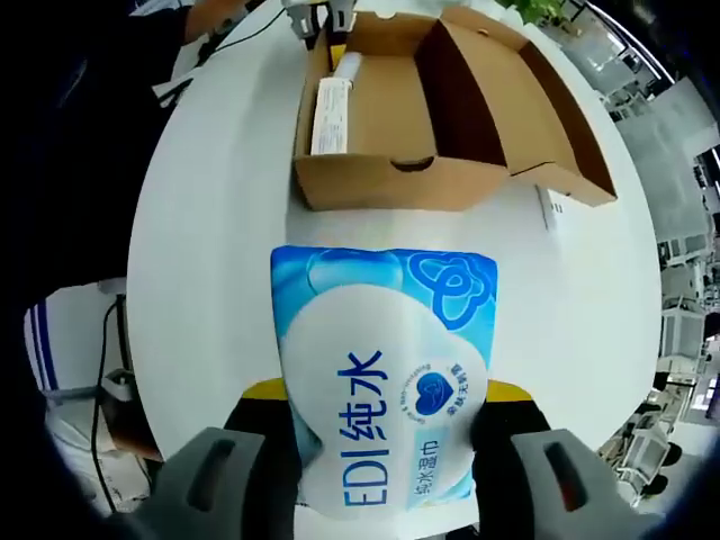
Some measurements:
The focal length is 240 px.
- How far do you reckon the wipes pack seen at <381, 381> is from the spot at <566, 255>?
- around 32.0 cm
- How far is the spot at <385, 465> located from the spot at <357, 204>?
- around 19.7 cm
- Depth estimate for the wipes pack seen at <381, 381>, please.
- around 7.0 cm
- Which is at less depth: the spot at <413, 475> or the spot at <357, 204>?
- the spot at <413, 475>
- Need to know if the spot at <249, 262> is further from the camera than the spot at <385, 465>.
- yes
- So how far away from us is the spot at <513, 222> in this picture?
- around 24.4 cm
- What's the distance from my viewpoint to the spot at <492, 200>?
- around 24.4 cm
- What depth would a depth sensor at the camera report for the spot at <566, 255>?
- around 24.9 cm
